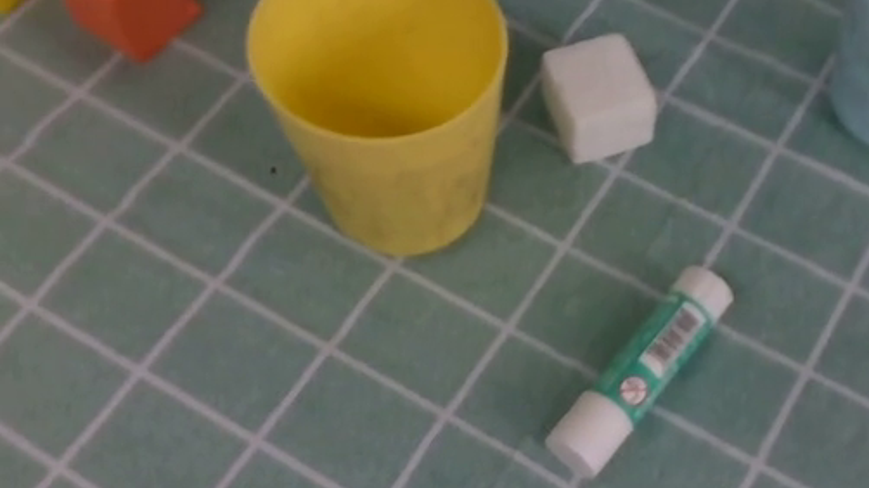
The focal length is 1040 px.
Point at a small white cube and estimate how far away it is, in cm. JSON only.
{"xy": [601, 102], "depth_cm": 41.9}
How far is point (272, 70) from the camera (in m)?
0.358
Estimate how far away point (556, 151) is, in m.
0.445
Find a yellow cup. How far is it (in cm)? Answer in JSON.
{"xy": [378, 40], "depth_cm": 39.3}
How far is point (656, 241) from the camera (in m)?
0.426
